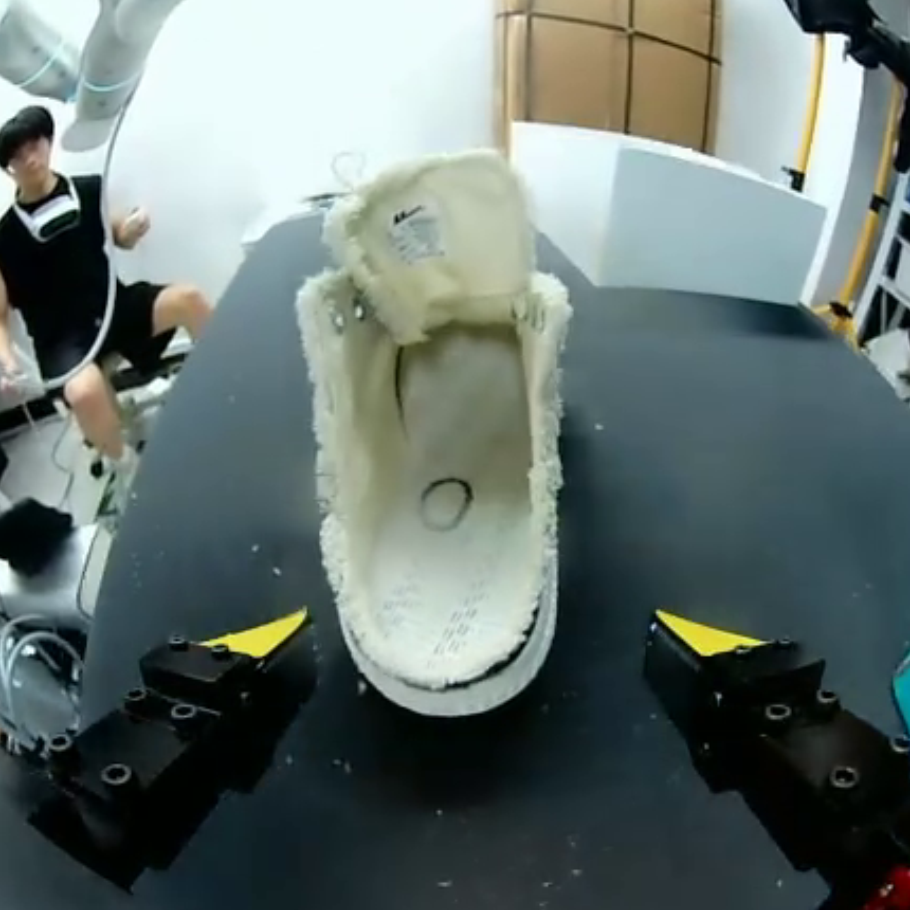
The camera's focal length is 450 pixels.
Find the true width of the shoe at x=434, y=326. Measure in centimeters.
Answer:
approx. 8.0 cm
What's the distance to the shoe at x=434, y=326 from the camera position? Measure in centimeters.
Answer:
approx. 21.4 cm
